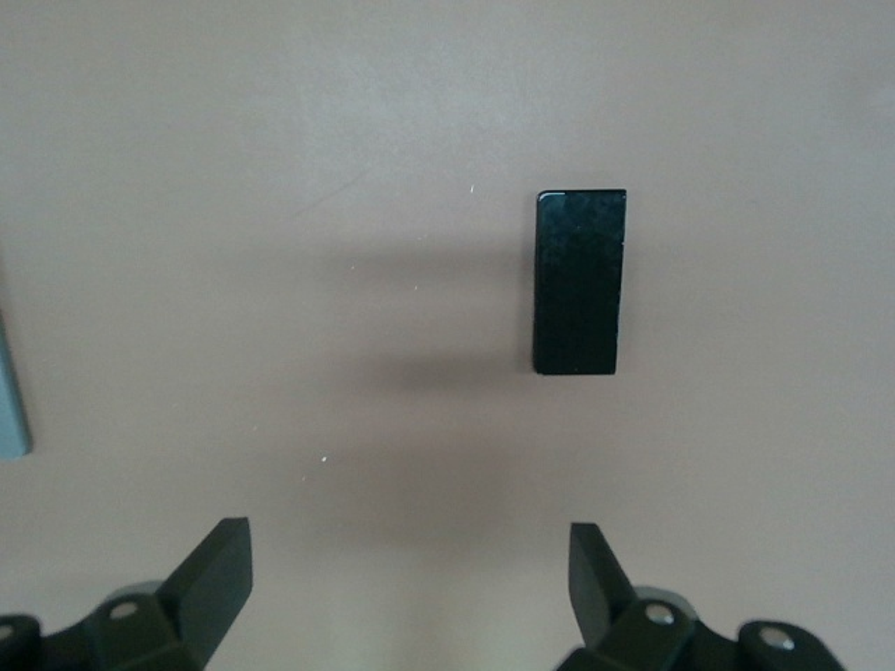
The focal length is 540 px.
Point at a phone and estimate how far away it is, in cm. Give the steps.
Location: (579, 236)
Endpoints: (577, 373), (581, 190)
Span in the image = √((581 − 577)² + (373 − 190)²) = 183 px
Real span ≈ 15.4 cm
Distance = focal length × real span ÷ span in the image = 540 × 15.4 ÷ 183 = 45.4 cm
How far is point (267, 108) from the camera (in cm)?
41.9
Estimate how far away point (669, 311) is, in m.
0.470
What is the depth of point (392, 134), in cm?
42.6
